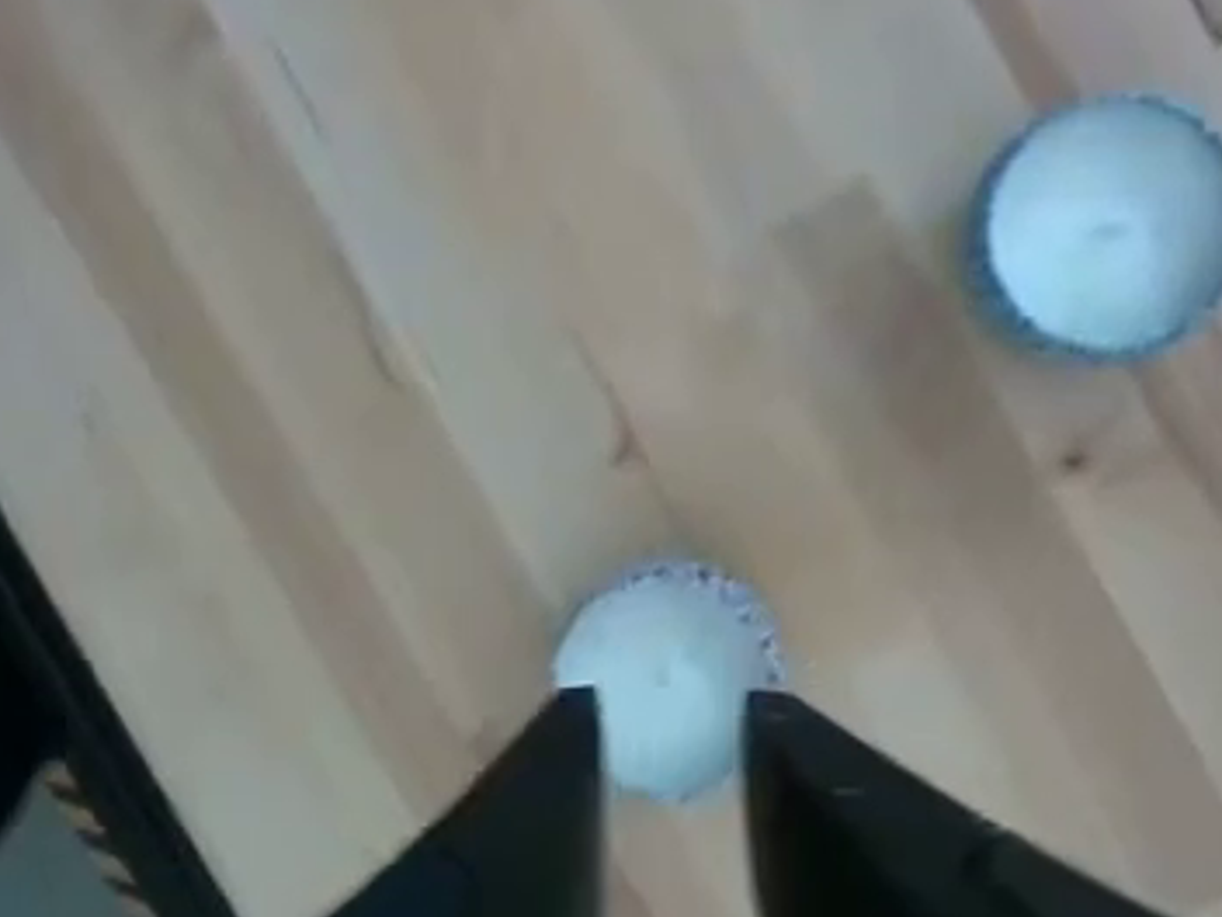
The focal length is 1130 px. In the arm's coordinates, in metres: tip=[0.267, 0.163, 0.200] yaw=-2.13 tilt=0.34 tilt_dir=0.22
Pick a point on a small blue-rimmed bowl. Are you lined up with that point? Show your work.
Small blue-rimmed bowl: pixel (1105, 227)
Spot straight below the gripper: (809, 531)
Gap right in the picture ~ 0.068 m
Gap up in the picture ~ 0.076 m
Picture right, in the arm's axes = (cos(yaw), sin(yaw)) = (cos(-2.13), sin(-2.13)) = (-0.531, -0.848)
Picture up, in the arm's axes = (-sin(yaw), cos(yaw)) = (0.848, -0.531)
Move = gap right * picture right + gap up * picture up = 0.068 * (-0.531, -0.848) + 0.076 * (0.848, -0.531) = (0.028, -0.098) m
Goal = tip + move = (0.267, 0.163) + (0.028, -0.098) = (0.295, 0.065) m
Distance to move = sqrt(0.028**2 + (-0.098)**2) = 0.102 m
Lined up (within 0.02 m)? 0.102 >= 0.02, so no
